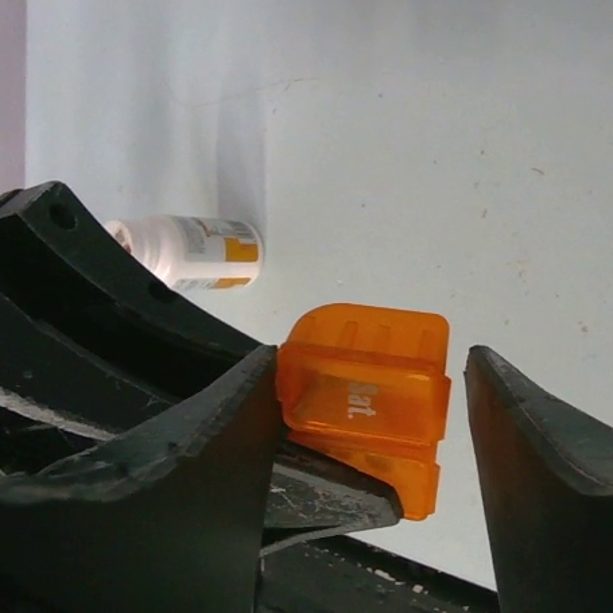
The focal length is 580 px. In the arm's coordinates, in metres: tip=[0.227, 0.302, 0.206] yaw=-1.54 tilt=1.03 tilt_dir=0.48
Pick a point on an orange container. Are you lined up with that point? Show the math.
Orange container: pixel (361, 359)
Spot straight below the gripper: (586, 327)
Error right in the image ≈ 0.006 m (as if seen from straight overhead; perspective puts the point's pixel left of the landing spot)
Error up in the image ≈ 0.002 m
Image right, in the arm's axes = (cos(yaw), sin(yaw)) = (cos(-1.54), sin(-1.54)) = (0.031, -1.000)
Image up, in the arm's axes = (-sin(yaw), cos(yaw)) = (1.000, 0.031)
Move = error right × image right + error up × image up = 0.006 × (0.031, -1.000) + 0.002 × (1.000, 0.031) = (0.002, -0.006) m
New position = tip + move = (0.227, 0.302) + (0.002, -0.006) = (0.229, 0.296) m
Length of the move = √(0.002² + (-0.006)²) = 0.006 m
Lined up (within 0.02 m)? 0.006 < 0.02, so yes
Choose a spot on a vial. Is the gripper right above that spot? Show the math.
Vial: pixel (202, 252)
Spot straight below the gripper: (586, 327)
Error right in the image ≈ -0.225 m
Error up in the image ≈ 0.044 m
Image right, in the arm's axes = (cos(yaw), sin(yaw)) = (cos(-1.54), sin(-1.54)) = (0.031, -1.000)
Image up, in the arm's axes = (-sin(yaw), cos(yaw)) = (1.000, 0.031)
Move = error right × image right + error up × image up = -0.225 × (0.031, -1.000) + 0.044 × (1.000, 0.031) = (0.037, 0.226) m
New position = tip + move = (0.227, 0.302) + (0.037, 0.226) = (0.264, 0.528) m
Length of the move = √(0.037² + 0.226²) = 0.229 m
Lined up (within 0.02 m)? 0.229 ≥ 0.02, so no
